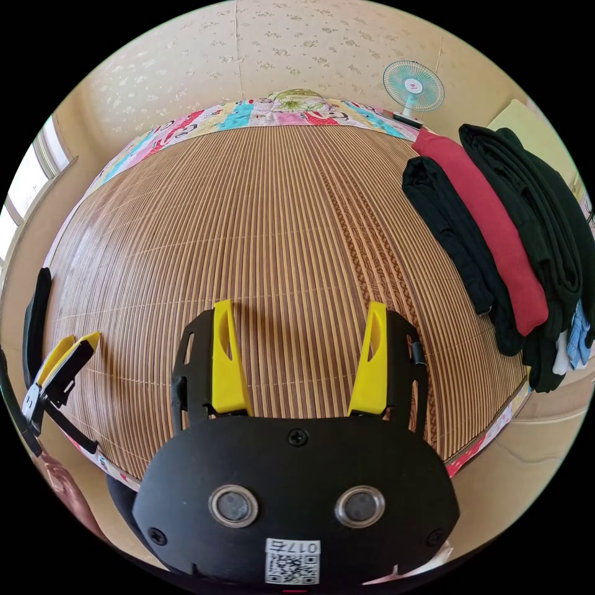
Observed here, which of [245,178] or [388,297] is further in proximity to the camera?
[245,178]

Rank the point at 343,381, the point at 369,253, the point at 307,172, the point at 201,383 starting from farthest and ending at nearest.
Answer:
the point at 307,172, the point at 369,253, the point at 343,381, the point at 201,383

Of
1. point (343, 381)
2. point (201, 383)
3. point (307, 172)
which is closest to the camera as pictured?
point (201, 383)

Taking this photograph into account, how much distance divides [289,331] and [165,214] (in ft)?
0.85

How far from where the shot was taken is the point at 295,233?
19.0cm

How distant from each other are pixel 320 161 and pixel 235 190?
175mm

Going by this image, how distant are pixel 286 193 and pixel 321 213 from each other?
65 mm

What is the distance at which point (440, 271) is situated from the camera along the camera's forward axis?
7.11 inches

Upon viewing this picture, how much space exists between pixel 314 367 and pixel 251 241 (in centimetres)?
14.5

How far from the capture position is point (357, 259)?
18.0cm

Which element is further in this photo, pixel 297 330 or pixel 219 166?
pixel 219 166

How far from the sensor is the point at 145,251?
0.585 feet

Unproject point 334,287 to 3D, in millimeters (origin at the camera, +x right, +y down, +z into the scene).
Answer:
(37, -15, 166)

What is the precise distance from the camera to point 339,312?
15.7 cm

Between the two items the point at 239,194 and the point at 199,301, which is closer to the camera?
the point at 199,301

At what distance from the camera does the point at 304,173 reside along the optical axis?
0.25 m

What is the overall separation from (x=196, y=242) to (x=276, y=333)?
146 millimetres

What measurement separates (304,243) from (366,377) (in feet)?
0.51

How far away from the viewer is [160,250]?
0.588 feet

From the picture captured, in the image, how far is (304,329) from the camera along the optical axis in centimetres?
14.9

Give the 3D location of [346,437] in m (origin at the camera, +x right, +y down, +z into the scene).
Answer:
(0.016, 0.042, 0.044)

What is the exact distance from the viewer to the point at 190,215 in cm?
20.2

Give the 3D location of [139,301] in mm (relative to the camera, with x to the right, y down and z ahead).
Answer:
(-178, -3, 152)
